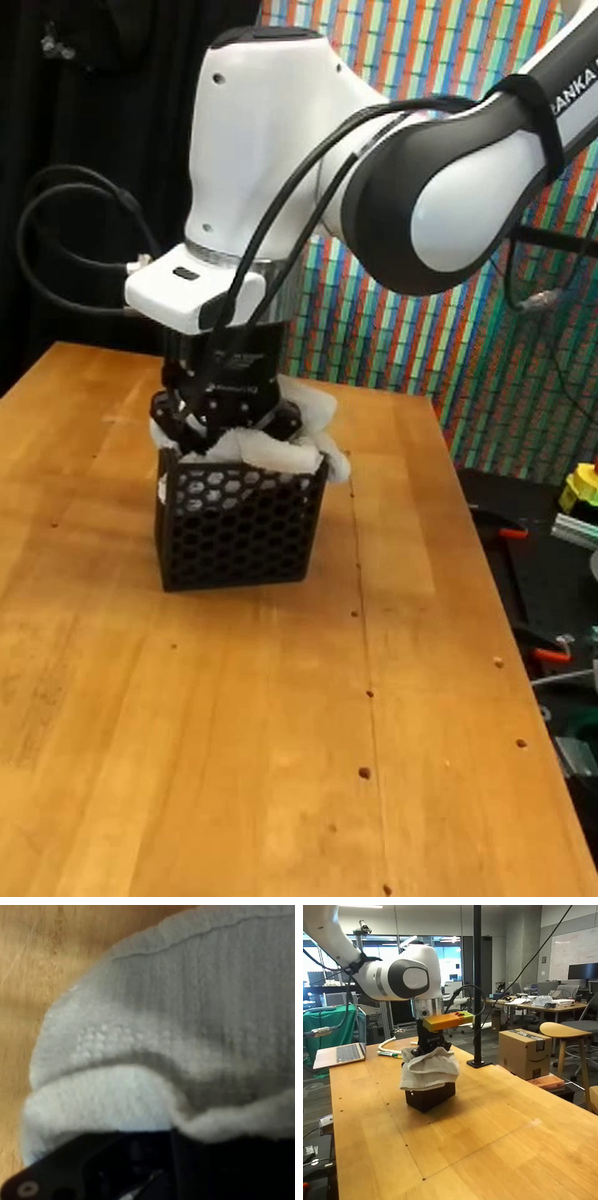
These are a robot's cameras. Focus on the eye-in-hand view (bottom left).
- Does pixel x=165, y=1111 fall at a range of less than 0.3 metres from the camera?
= Yes
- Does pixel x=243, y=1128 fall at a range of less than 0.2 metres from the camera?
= Yes
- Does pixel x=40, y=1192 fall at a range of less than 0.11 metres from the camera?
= Yes
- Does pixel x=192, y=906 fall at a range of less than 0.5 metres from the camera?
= Yes
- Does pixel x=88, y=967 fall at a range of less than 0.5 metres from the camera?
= Yes
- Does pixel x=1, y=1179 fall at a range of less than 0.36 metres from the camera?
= Yes
